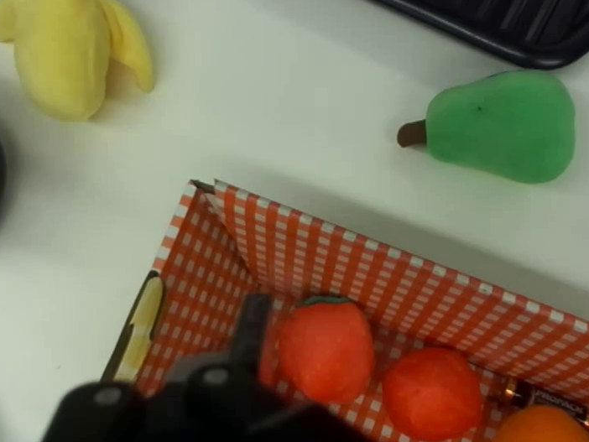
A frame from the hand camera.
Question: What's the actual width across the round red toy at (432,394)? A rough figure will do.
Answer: The real-world width of the round red toy at (432,394) is close to 48 millimeters.

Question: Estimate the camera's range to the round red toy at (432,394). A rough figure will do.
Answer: The round red toy at (432,394) sits 300 millimeters from the camera.

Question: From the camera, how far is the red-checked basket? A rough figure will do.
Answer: From the lens, the red-checked basket is about 315 millimeters away.

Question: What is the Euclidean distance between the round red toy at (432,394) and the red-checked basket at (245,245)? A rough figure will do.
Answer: The estimated distance from the red-checked basket at (245,245) to the round red toy at (432,394) is 119 millimeters.

